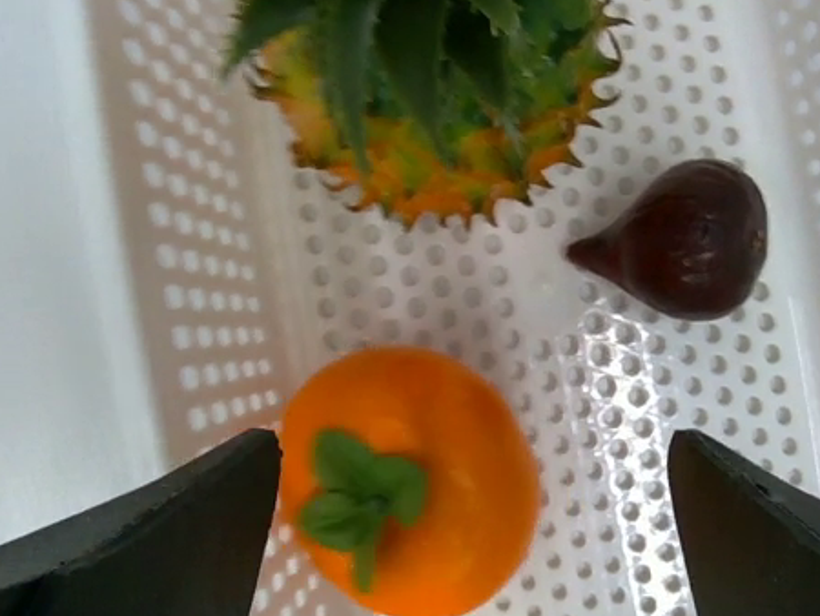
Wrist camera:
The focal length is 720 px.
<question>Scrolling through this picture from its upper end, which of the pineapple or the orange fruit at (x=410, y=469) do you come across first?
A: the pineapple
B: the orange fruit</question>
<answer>A: the pineapple</answer>
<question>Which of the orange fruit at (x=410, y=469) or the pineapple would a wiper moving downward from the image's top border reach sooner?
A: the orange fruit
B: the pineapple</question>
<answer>B: the pineapple</answer>
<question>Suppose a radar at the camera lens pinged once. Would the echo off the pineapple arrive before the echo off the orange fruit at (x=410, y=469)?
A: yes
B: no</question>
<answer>A: yes</answer>
